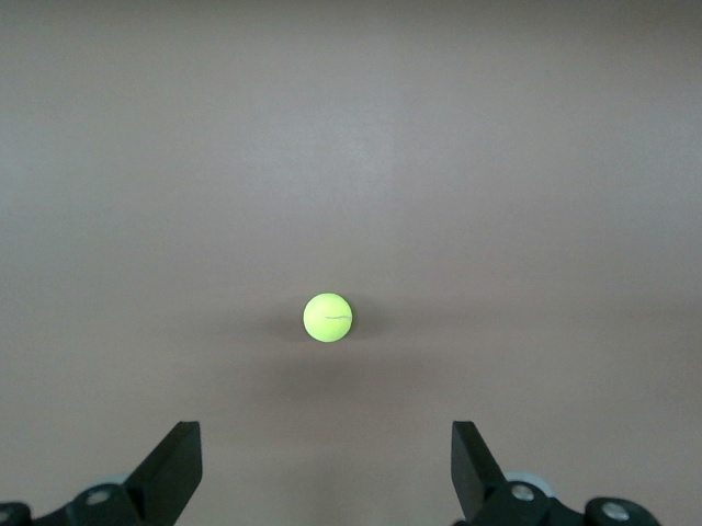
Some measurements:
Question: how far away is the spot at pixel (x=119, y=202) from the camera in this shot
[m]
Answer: 0.58 m

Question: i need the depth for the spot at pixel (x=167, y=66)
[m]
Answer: 0.56 m

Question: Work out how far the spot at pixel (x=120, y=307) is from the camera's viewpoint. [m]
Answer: 0.60 m

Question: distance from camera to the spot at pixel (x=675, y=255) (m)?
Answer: 0.60 m

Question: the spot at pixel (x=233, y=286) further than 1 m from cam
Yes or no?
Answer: no

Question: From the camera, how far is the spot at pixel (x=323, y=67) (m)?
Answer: 0.57 m

